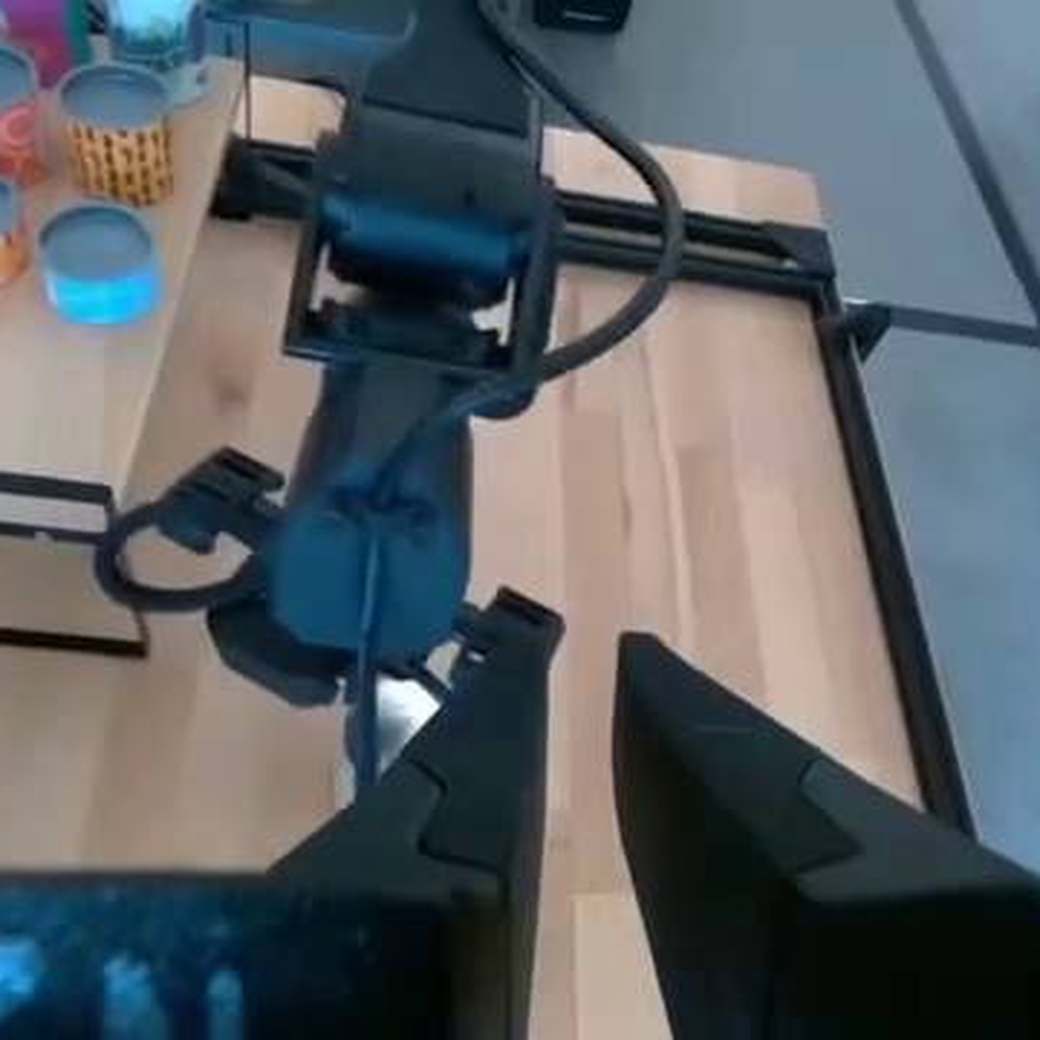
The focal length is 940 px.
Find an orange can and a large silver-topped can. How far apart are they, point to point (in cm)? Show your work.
Orange can: pixel (117, 99), depth ~ 54.4 cm
Large silver-topped can: pixel (148, 47), depth ~ 59.4 cm
Gap in the image plane ~ 5.6 cm
Depth gap = 59.4 - 54.4 = 5.0 cm
Total distance = sqrt(gap in the image plane**2 + depth gap**2) = sqrt(5.6**2 + 5.0**2) = 7.5 cm
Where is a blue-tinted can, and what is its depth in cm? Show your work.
Pixel: (99, 261)
Edges: (88, 207), (108, 324)
Size in the image = sqrt((108 - 88)**2 + (324 - 207)**2) = 119 px
Physical size ~ 6.9 cm
Depth = focal length * physical size / size in the image = 940 * 6.9 / 119 = 54.5 cm
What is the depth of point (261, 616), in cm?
34.2
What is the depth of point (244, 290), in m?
0.759
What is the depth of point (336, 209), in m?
0.286
